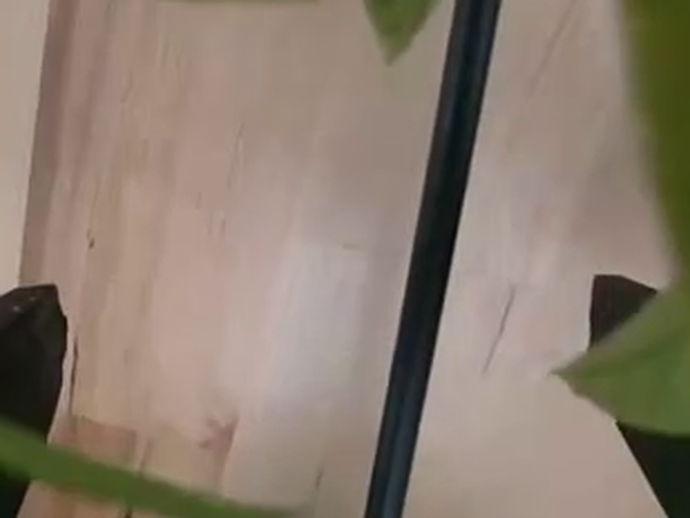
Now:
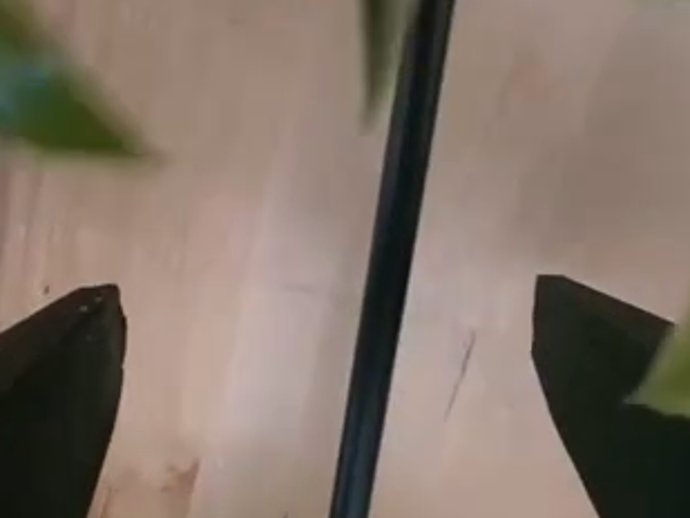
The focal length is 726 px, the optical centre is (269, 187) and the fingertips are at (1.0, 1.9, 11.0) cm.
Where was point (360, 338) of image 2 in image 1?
[405, 310]
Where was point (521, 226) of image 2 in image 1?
[562, 185]
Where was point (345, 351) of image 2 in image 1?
[389, 314]
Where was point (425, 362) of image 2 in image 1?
[464, 319]
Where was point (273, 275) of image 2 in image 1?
[316, 232]
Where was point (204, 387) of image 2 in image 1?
[244, 342]
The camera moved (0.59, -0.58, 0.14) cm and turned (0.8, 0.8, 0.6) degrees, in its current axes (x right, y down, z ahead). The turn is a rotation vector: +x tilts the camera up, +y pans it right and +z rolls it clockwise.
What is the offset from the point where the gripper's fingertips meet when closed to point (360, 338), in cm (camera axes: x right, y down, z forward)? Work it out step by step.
Same point in image 1: (405, 310)
Lens distortion: small
Corrected for the turn = (405, 310) rotated by (-0.8, -0.8, -0.6) degrees = (396, 319)
Disparity in x = 396 - 360 = 36 px
Pixels from centre = 396 - 269 = 127 px
Depth = (focal length * move right - pixels from centre * move ahead) / disparity = (726 * 0.59 - 127 * 0.14) / 36 = (428.34 - 17.78) / 36 = 410.56 / 36 = 11.4 cm
Right of the camera = (x - centre x) * depth / focal length = (360 - 269) * 11.4 / 726 = 1.4 cm
Down from the camera = (y - centre y) * depth / focal length = (338 - 187) * 11.4 / 726 = 2.4 cm
Offset = (right, down, depth) - fingertips = (1.4, 2.4, 11.4) - (1.0, 1.9, 11.0) = (0.4, 0.5, 0.4) cm
Would closing now pinch that exact spot? yes
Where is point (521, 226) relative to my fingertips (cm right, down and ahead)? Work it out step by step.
Same point in image 1: (562, 185)
Lens distortion: small
Corrected for the turn = (562, 185) rotated by (-0.8, -0.8, -0.6) degrees = (550, 192)
Disparity in y = 192 - 226 = -34 px
Pixels from centre = 192 - 187 = 5 px
Depth = (focal length * move down - pixels from centre * move ahead) / disparity = (726 * (-0.58) - 5 * 0.14) / (-34) = (-421.08 - 0.7) / (-34) = -421.78 / (-34) = 12.4 cm
Right of the camera = (x - centre x) * depth / focal length = (521 - 269) * 12.4 / 726 = 4.3 cm
Down from the camera = (y - centre y) * depth / focal length = (226 - 187) * 12.4 / 726 = 0.7 cm
Offset = (right, down, depth) - fingertips = (4.3, 0.7, 12.4) - (1.0, 1.9, 11.0) = (3.3, -1.2, 1.4) cm
Would closing now pinch that exact spot? no
